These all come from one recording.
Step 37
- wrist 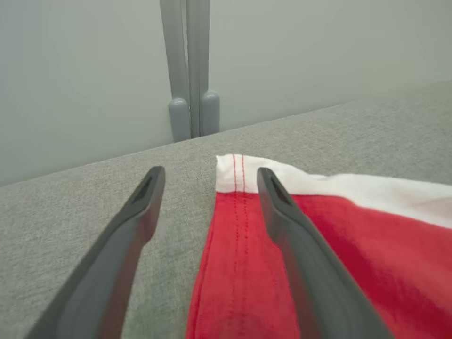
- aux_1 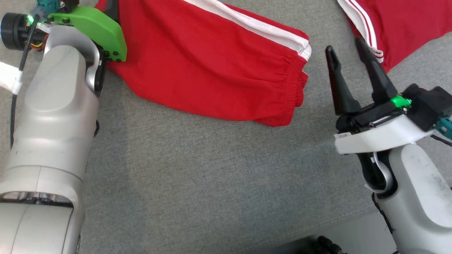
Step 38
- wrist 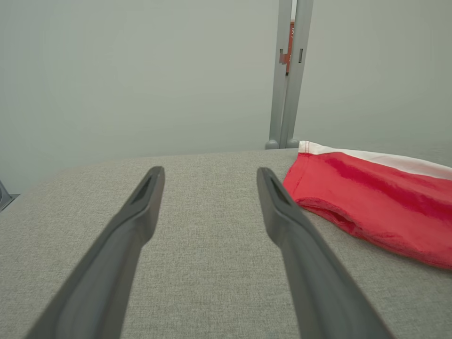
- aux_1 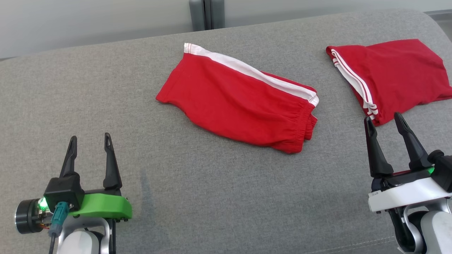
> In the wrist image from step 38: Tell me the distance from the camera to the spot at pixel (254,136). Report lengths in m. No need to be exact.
roughly 0.73 metres
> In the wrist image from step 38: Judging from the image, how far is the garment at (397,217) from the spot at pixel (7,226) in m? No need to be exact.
roughly 0.48 metres
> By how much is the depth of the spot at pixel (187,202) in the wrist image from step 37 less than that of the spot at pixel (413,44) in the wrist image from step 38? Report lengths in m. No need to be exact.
0.46 metres
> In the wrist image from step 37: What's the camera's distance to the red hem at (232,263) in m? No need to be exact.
roughly 0.11 metres
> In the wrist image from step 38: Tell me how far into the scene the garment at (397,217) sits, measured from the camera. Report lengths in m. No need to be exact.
roughly 0.25 metres
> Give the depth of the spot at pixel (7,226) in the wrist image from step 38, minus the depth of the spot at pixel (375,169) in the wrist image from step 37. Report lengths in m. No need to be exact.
0.10 metres
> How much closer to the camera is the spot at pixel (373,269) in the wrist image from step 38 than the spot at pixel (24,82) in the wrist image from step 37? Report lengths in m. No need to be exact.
0.09 metres
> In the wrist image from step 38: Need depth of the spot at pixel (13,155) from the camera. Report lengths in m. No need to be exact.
roughly 0.69 metres
